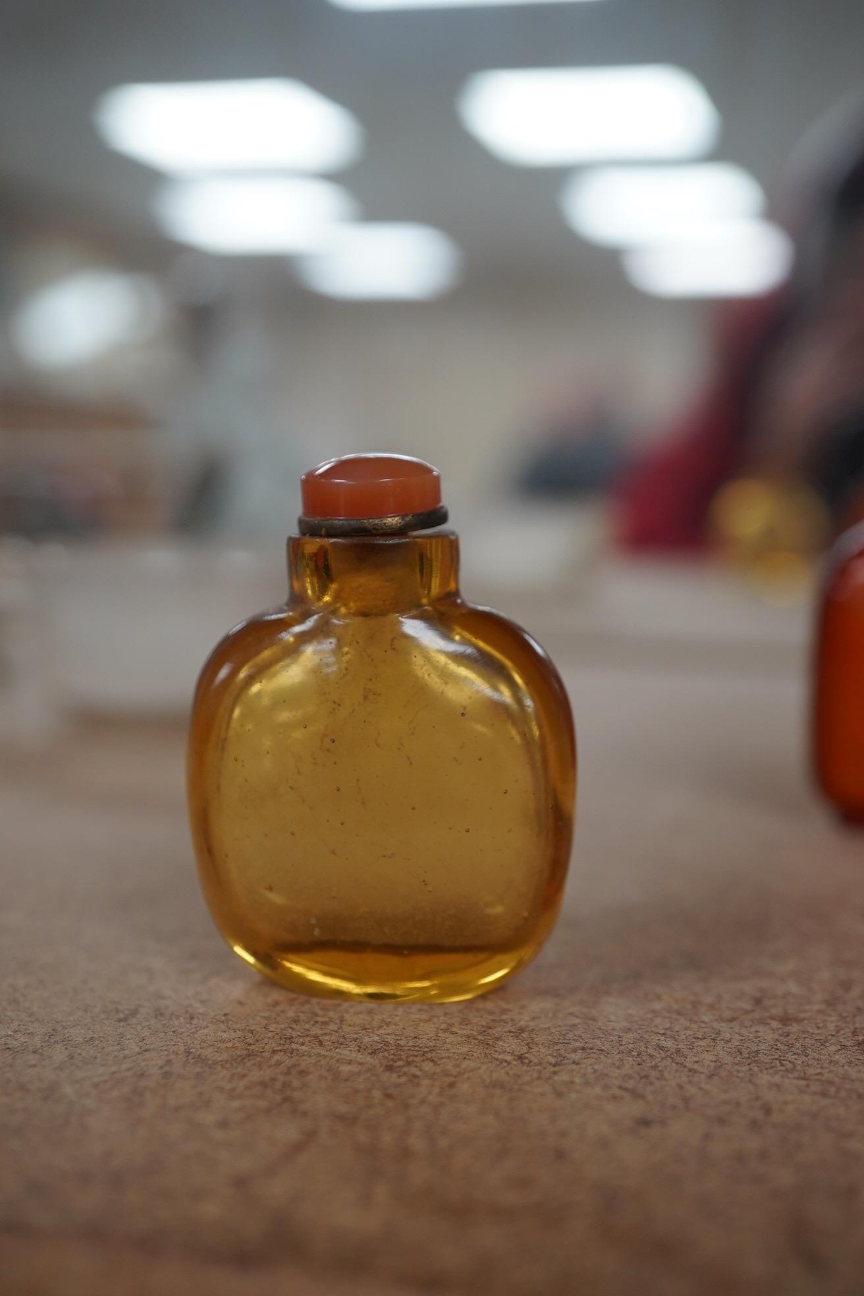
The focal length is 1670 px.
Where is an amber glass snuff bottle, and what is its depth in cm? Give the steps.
Location: (382, 758)
Opposite edges: (363, 455), (394, 996)
Size in the image = √((394 − 363)² + (996 − 455)²) = 542 px
Actual size ≈ 6.4 cm
Depth = focal length × actual size / size in the image = 1670 × 6.4 / 542 = 19.7 cm
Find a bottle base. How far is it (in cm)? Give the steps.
Location: (390, 971)
Opposite edges: (235, 953), (517, 971)
Size in the image = √((517 − 235)² + (971 − 953)²) = 283 px
Actual size ≈ 3.4 cm
Depth = focal length × actual size / size in the image = 1670 × 3.4 / 283 = 20.1 cm
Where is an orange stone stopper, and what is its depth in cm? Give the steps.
Location: (369, 487)
Opposite edges: (301, 490), (439, 484)
Size in the image = √((439 − 301)² + (490 − 484)²) = 138 px
Actual size ≈ 1.6 cm
Depth = focal length × actual size / size in the image = 1670 × 1.6 / 138 = 19.4 cm
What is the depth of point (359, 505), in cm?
19.7
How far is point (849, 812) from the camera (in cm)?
24.7
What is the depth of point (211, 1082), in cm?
19.1
